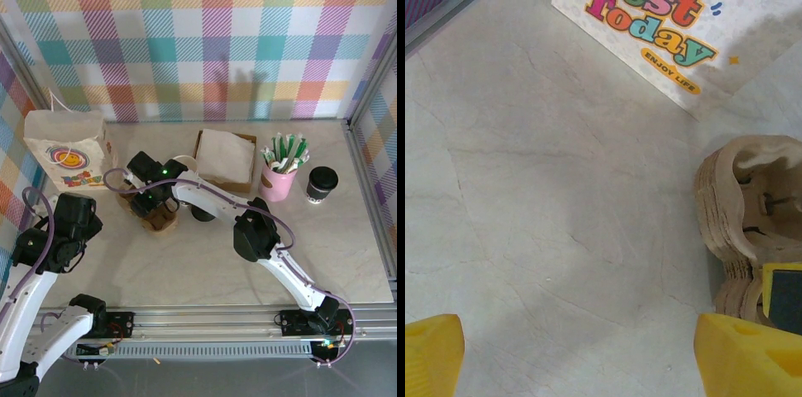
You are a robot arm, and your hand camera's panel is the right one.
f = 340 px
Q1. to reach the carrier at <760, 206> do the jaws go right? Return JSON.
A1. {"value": true}

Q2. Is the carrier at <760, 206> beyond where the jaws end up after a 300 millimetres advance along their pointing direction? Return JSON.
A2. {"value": false}

